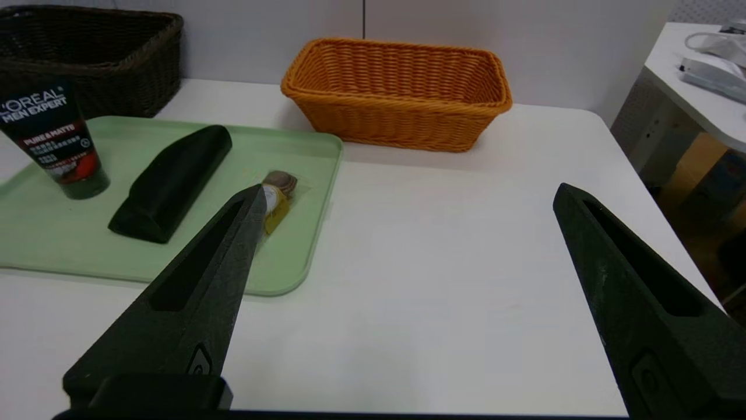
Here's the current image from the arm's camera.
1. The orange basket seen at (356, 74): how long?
I'd put the orange basket seen at (356, 74) at 287 millimetres.
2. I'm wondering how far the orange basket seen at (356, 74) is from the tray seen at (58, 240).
It comes to 453 millimetres.
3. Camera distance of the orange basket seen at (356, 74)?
617 millimetres.
